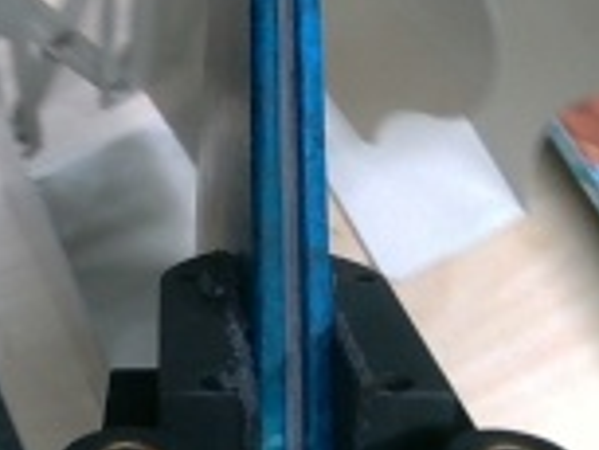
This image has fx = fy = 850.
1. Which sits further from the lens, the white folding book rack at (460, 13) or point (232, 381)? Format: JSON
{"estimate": "white folding book rack at (460, 13)"}
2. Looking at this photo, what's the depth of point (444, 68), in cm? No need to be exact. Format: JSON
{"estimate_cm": 33}
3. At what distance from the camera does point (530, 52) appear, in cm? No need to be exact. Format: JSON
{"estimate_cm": 39}
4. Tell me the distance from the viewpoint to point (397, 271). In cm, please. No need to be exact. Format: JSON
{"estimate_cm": 42}
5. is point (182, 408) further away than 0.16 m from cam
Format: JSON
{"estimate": false}
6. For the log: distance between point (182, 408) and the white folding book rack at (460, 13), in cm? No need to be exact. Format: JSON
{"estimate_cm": 25}
